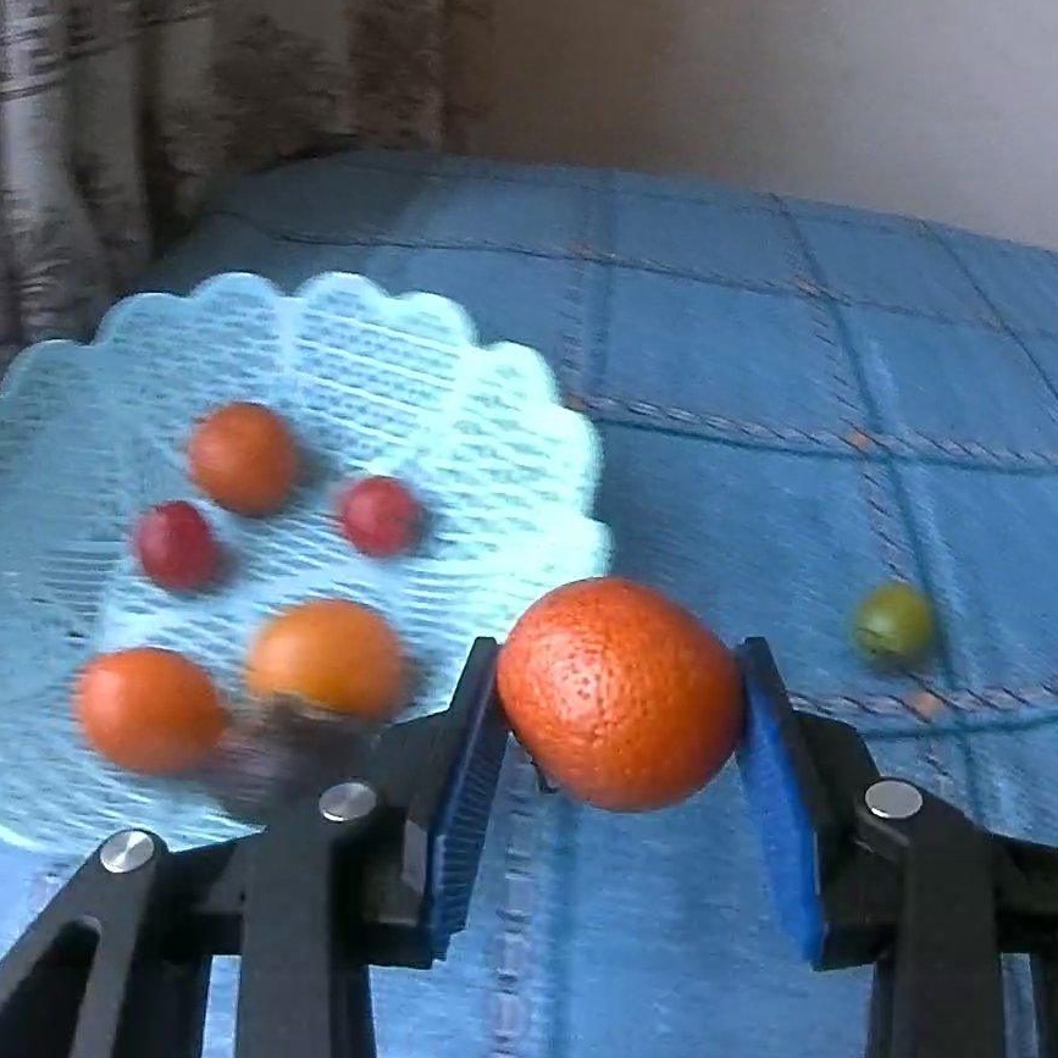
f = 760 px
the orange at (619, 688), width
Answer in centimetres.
Approximately 3.6 cm.
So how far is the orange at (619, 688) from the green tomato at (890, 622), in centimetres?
Around 15.4 cm.
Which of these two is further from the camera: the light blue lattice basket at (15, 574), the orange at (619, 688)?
The light blue lattice basket sits farther back.
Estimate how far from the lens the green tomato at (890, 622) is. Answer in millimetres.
I'd say 225 mm.
